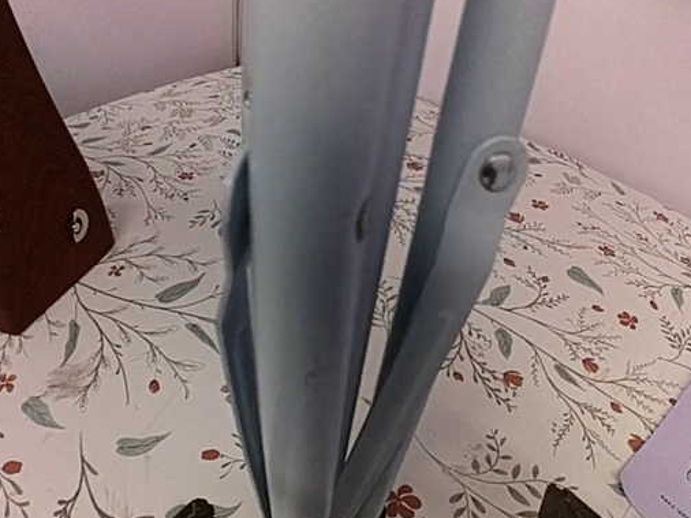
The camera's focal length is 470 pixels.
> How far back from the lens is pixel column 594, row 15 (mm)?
About 394 millimeters
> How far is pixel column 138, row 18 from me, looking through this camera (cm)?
About 57.3 centimeters
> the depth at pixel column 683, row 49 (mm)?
About 346 millimeters
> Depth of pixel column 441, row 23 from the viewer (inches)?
About 20.2 inches
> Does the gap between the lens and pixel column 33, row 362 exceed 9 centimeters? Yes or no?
Yes
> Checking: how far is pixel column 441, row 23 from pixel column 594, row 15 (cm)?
About 18.7 centimeters
